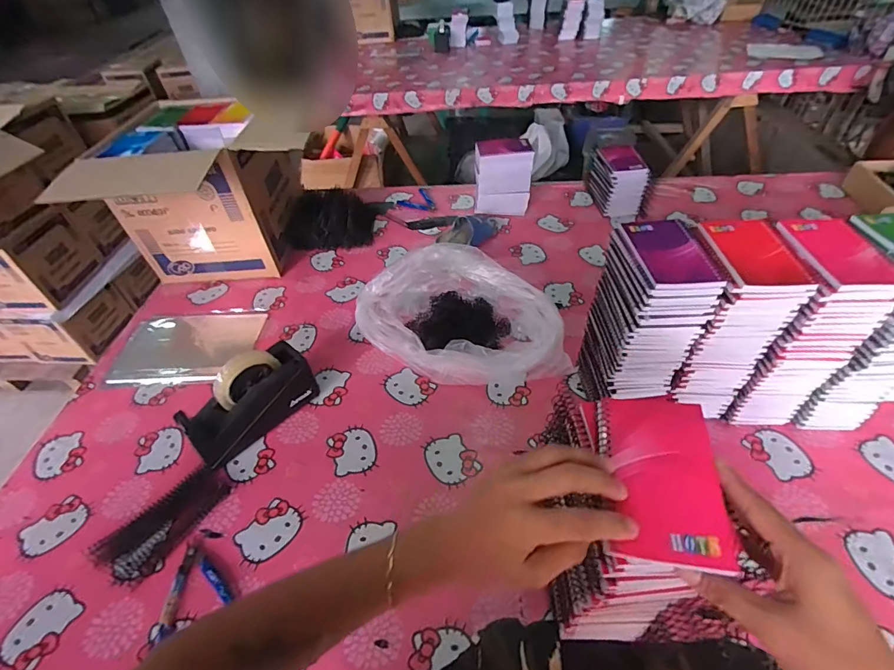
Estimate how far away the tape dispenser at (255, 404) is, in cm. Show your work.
Edge pixels: (192, 445), (309, 364)
Actual size: about 22.6 cm
Size in pixels = sqrt((309 - 192)^2 + (445 - 364)^2) = 142 px
Focal length: about 430 px
Distance = focal length * actual size / size in pixels = 430 * 22.6 / 142 = 68.4 cm
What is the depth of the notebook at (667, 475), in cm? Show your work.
Edge pixels: (655, 398), (677, 568)
Actual size: about 13.4 cm
Size in pixels = sqrt((677 - 655)^2 + (568 - 398)^2) = 171 px
Distance = focal length * actual size / size in pixels = 430 * 13.4 / 171 = 33.7 cm
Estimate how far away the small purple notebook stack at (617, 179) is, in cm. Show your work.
Edge pixels: (617, 145), (617, 221)
Actual size: about 19.5 cm
Size in pixels = 221 - 145 = 76 px
Distance = focal length * actual size / size in pixels = 430 * 19.5 / 76 = 110.3 cm
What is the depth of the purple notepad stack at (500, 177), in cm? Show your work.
Edge pixels: (504, 138), (504, 215)
Actual size: about 20.6 cm
Size in pixels = 215 - 138 = 77 px
Distance = focal length * actual size / size in pixels = 430 * 20.6 / 77 = 115.0 cm
